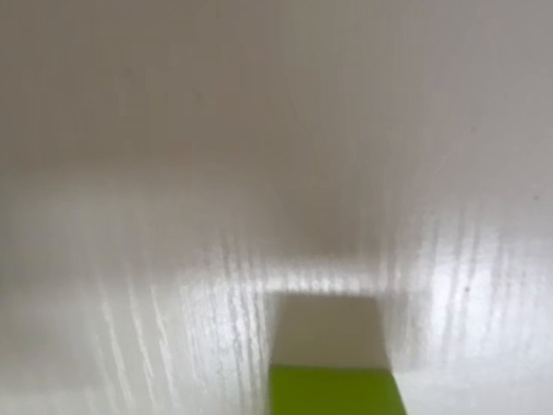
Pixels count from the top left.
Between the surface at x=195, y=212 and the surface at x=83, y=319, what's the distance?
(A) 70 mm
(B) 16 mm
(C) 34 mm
C
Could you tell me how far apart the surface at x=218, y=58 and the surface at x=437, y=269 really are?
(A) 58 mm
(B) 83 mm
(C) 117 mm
A
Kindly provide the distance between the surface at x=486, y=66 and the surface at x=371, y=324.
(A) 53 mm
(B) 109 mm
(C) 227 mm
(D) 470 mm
A
